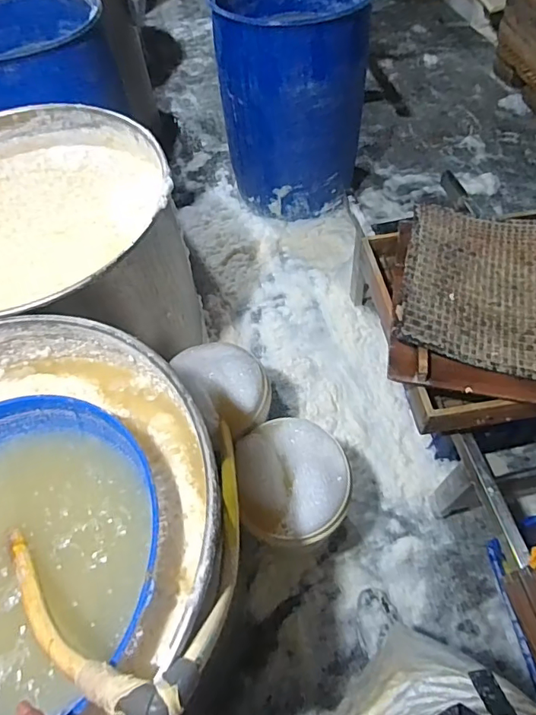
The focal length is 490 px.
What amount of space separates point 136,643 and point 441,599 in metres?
0.952

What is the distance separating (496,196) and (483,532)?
60.08 inches

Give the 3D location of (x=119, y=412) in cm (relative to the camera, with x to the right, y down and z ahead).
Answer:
(-31.4, 11.0, 106.3)

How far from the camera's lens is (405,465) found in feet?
5.352

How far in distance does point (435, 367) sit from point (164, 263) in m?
0.737

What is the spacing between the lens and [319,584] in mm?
1496

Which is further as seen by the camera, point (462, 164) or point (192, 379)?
point (462, 164)

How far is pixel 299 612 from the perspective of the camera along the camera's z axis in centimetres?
146.4

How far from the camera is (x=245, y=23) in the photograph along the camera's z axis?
1.513 m

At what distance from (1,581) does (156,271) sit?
736 millimetres

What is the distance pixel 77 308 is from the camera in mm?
1082

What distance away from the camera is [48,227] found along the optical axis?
1289 millimetres

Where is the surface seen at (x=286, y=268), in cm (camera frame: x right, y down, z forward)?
(7.9, -39.6, 208.8)

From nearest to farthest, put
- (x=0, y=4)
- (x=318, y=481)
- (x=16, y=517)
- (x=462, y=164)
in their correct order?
1. (x=16, y=517)
2. (x=318, y=481)
3. (x=0, y=4)
4. (x=462, y=164)

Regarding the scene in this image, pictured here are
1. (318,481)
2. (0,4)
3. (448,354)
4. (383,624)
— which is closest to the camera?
(448,354)

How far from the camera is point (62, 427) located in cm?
103.8

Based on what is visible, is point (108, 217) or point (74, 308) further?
point (108, 217)

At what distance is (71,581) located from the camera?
90.7cm

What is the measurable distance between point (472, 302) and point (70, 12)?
1796 millimetres

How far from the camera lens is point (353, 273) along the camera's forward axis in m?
1.982

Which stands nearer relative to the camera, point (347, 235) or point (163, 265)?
point (163, 265)

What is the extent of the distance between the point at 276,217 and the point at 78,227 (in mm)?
1098

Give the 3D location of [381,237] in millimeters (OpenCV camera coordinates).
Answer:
(327, -352, 1385)
